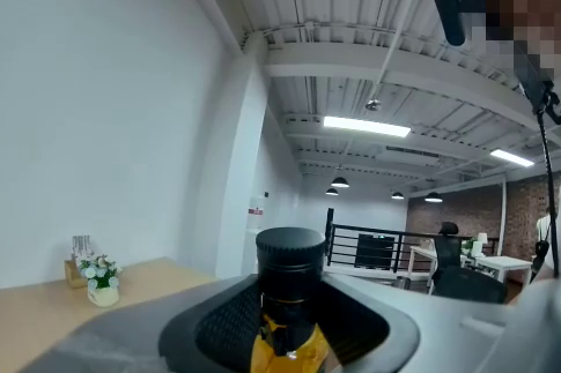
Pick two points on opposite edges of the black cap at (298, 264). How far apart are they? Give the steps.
Physical size ≈ 3.6 cm
Edge pixels: (258, 264), (322, 264)
Size in pixels = 322 - 258 = 64 px
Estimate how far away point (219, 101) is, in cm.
137.3
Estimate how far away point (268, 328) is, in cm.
9.2
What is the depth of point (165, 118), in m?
0.895
